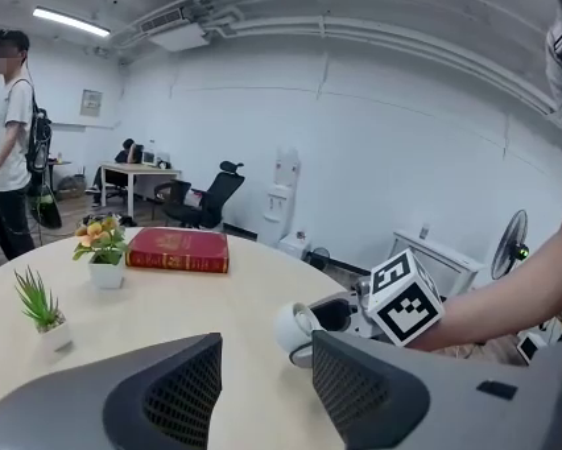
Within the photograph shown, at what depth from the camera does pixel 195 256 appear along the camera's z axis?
481 millimetres

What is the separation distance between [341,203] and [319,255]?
0.704 metres

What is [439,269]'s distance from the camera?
213.1cm

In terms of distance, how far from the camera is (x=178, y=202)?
7.894ft

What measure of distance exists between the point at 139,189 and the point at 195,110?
203.6 centimetres

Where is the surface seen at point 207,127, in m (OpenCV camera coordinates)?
(-1.125, -1.547, 2.833)

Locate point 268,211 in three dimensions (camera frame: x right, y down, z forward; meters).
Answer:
(-0.157, -0.168, 2.505)

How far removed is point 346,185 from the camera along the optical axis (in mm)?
2423

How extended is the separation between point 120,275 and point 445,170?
2979mm

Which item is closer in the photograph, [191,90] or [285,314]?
[285,314]

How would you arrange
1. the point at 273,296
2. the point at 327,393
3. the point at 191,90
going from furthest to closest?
the point at 191,90 → the point at 273,296 → the point at 327,393

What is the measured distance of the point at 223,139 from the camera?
279.0 cm

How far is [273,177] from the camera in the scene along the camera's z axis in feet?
8.195

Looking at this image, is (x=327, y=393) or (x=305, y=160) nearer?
(x=327, y=393)

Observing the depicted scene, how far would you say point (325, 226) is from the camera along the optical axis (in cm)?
259.6

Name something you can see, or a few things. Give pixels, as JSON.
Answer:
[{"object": "fan", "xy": [508, 247]}]

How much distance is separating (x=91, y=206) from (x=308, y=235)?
11.876 feet

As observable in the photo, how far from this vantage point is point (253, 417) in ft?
0.642
